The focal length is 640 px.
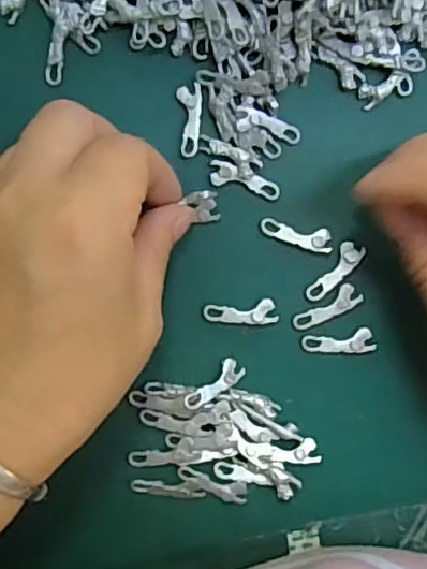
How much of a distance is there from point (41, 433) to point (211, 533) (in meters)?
0.106

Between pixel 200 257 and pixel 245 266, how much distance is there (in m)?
0.018

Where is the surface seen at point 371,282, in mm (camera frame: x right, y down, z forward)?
(62, -1, 256)

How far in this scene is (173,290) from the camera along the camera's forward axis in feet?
0.825

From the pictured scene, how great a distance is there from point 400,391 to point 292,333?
0.049 metres

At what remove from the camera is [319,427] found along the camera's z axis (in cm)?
25.9

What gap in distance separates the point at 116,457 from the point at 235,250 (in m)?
0.094

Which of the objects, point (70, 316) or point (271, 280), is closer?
point (70, 316)

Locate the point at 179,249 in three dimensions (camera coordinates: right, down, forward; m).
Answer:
(-0.013, -0.014, 0.252)

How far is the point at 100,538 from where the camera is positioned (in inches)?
10.14

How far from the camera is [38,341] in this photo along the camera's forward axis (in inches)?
7.01

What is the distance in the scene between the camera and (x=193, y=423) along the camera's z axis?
9.80 inches

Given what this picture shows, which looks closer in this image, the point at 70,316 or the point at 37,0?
the point at 70,316

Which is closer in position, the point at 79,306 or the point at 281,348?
the point at 79,306

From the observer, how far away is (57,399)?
182 mm

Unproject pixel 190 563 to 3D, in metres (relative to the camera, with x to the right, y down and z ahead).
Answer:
(-0.009, 0.111, 0.258)

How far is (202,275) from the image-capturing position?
0.253 metres

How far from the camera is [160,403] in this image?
250mm

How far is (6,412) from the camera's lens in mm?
178

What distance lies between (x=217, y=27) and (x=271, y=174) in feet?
0.192

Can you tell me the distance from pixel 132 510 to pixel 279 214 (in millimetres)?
131
